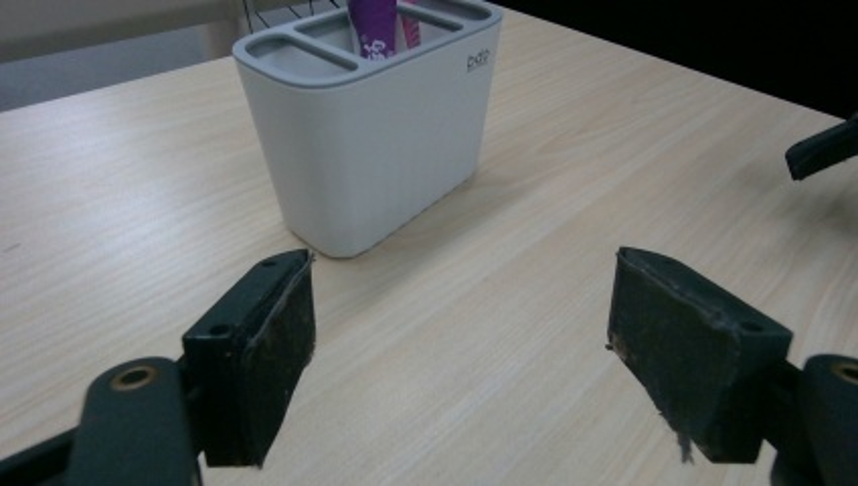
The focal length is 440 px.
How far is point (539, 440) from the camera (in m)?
0.194
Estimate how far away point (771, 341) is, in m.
0.065
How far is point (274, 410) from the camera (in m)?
0.077
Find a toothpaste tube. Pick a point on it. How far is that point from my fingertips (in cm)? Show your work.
Where the fingertips would meet: at (466, 272), depth ≈ 11.4 cm
Toothpaste tube: at (373, 35), depth ≈ 24.0 cm
Forward = object depth - fingertip depth = 24.0 - 11.4 = 12.6 cm
Right of the fingertips ≈ -4.0 cm
Down from the fingertips ≈ -12.1 cm
Distance = √(forward² + right² + down²) = √(12.6² + (-4.0)² + (-12.1)²) = 17.9 cm
